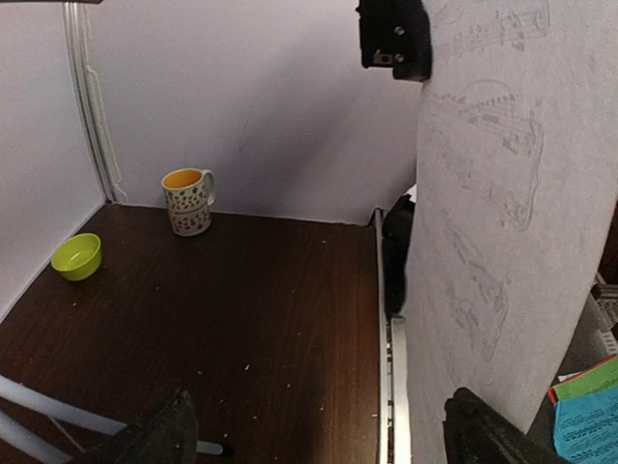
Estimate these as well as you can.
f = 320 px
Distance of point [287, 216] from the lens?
786 mm.
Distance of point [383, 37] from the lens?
209 mm.
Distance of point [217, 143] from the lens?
689 mm.
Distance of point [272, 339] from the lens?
467 mm.
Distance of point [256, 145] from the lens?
685 mm.
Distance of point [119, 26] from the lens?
524 mm.
